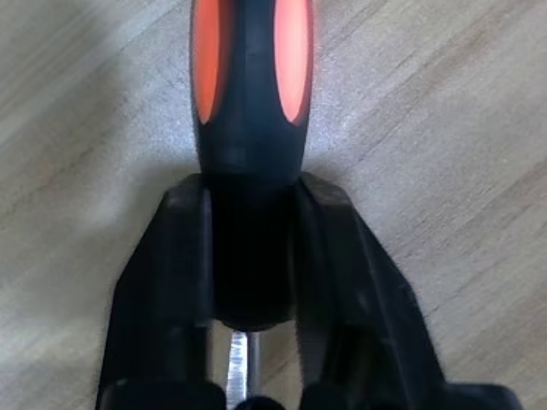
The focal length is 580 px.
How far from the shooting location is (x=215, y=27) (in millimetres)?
105

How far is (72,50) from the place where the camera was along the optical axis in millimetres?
125

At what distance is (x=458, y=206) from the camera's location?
0.13 metres

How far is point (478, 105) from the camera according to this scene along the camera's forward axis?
130mm

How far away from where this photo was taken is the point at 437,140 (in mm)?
130

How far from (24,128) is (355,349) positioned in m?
0.09

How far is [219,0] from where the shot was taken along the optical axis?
0.10 meters

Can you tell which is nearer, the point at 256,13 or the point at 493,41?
the point at 256,13

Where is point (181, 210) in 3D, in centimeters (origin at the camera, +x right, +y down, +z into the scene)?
(-1.6, 0.1, 10.1)

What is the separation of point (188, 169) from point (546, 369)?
87mm

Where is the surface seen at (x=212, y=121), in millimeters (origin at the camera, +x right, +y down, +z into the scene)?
(-12, -16, 108)

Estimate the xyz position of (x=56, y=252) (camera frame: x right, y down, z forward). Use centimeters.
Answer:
(-4.9, 1.0, 12.6)

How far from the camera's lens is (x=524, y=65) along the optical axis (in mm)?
131

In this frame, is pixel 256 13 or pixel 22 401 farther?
pixel 22 401

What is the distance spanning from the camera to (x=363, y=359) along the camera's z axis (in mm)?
80

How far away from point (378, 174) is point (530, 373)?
0.173 ft

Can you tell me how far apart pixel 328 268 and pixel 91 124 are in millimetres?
67

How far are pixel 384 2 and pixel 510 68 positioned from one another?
0.102ft

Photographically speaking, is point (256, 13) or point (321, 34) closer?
point (256, 13)

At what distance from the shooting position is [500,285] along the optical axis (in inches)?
5.15
